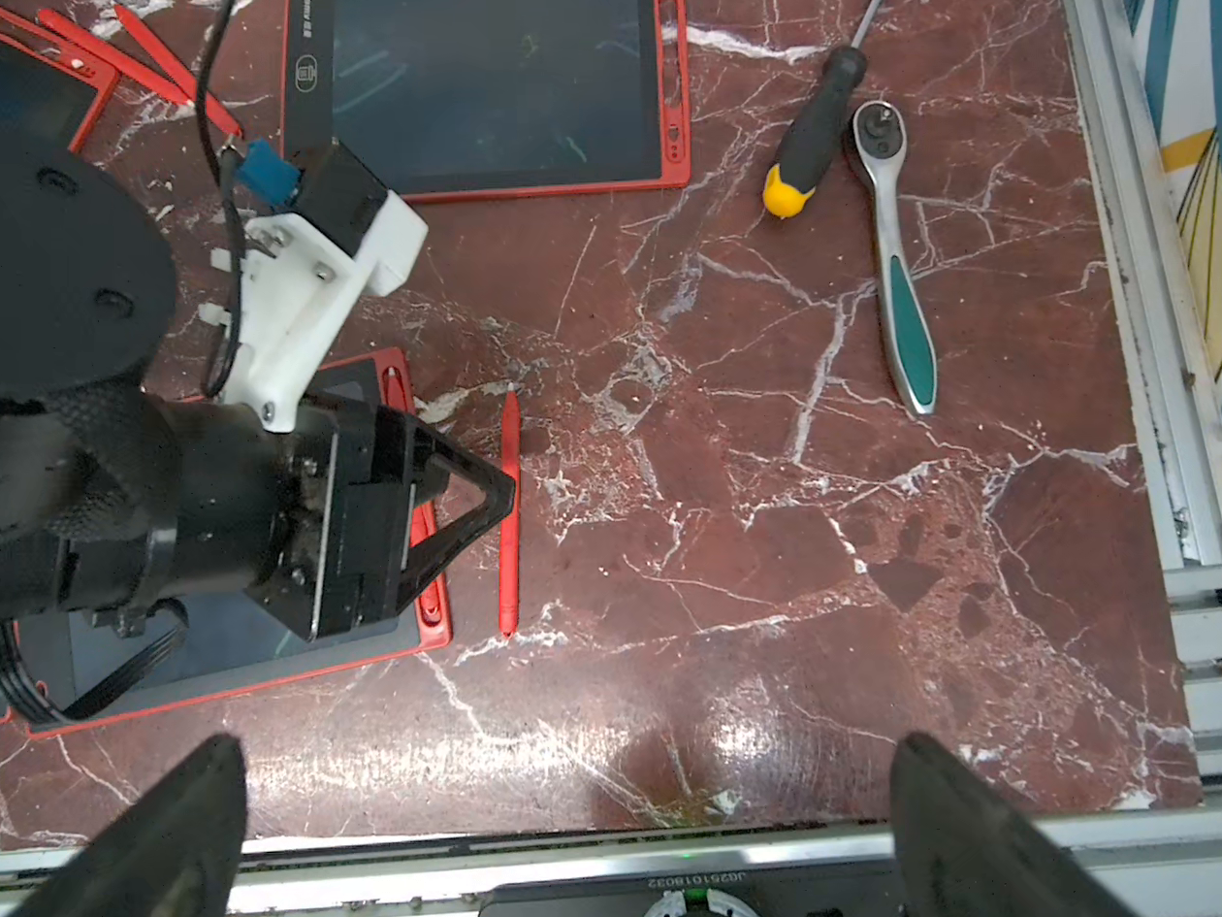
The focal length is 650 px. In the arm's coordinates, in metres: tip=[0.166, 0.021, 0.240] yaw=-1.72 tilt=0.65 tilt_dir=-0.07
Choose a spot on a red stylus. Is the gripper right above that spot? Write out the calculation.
Red stylus: at (511, 406)
Going straight down, the gripper lands at: (595, 598)
Error right in the picture ≈ -0.043 m
Error up in the picture ≈ 0.090 m
Picture right, in the arm's axes = (cos(yaw), sin(yaw)) = (cos(-1.72), sin(-1.72)) = (-0.149, -0.989)
Picture up, in the arm's axes = (-sin(yaw), cos(yaw)) = (0.989, -0.149)
Move = error right × picture right + error up × picture up = -0.043 × (-0.149, -0.989) + 0.090 × (0.989, -0.149) = (0.095, 0.029) m
Goal = tip + move = (0.166, 0.021) + (0.095, 0.029) = (0.261, 0.050) m
Length of the move = √(0.095² + 0.029²) = 0.099 m
Lined up (within 0.02 m)? 0.099 ≥ 0.02, so no
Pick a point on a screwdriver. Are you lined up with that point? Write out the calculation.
Screwdriver: at (815, 134)
Going straight down, the gripper lands at: (595, 598)
Error right in the picture ≈ 0.110 m
Error up in the picture ≈ 0.210 m
Picture right, in the arm's axes = (cos(yaw), sin(yaw)) = (cos(-1.72), sin(-1.72)) = (-0.149, -0.989)
Picture up, in the arm's axes = (-sin(yaw), cos(yaw)) = (0.989, -0.149)
Move = error right × picture right + error up × picture up = 0.110 × (-0.149, -0.989) + 0.210 × (0.989, -0.149) = (0.191, -0.140) m
Goal = tip + move = (0.166, 0.021) + (0.191, -0.140) = (0.357, -0.119) m
Length of the move = √(0.191² + (-0.140)²) = 0.237 m
Lined up (within 0.02 m)? 0.237 ≥ 0.02, so no
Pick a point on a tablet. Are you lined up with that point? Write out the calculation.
Tablet: at (485, 61)
Going straight down, the gripper lands at: (595, 598)
Error right in the picture ≈ -0.059 m
Error up in the picture ≈ 0.267 m
Picture right, in the arm's axes = (cos(yaw), sin(yaw)) = (cos(-1.72), sin(-1.72)) = (-0.149, -0.989)
Picture up, in the arm's axes = (-sin(yaw), cos(yaw)) = (0.989, -0.149)
Move = error right × picture right + error up × picture up = -0.059 × (-0.149, -0.989) + 0.267 × (0.989, -0.149) = (0.273, 0.019) m
Goal = tip + move = (0.166, 0.021) + (0.273, 0.019) = (0.439, 0.040) m
Length of the move = √(0.273² + 0.019²) = 0.274 m
Lined up (within 0.02 m)? 0.274 ≥ 0.02, so no
